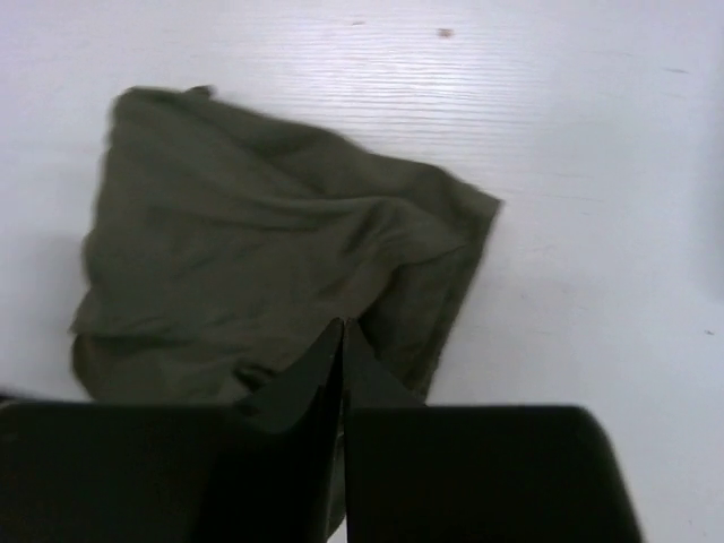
Looking through the camera, the point at [92, 94] is about 308 mm away.
From the look of it, the shorts @ [260, 249] are 296 mm from the camera.
The point at [394, 253] appears at a camera distance of 277 mm.
The segment joining the point at [459, 287] and the point at [92, 94] has a length of 287 mm.
Looking through the camera, the point at [162, 395] is about 307 mm away.
The point at [459, 287] appears at a camera distance of 286 mm.
The point at [394, 253] lies at a distance from the shorts @ [260, 249] of about 90 mm.
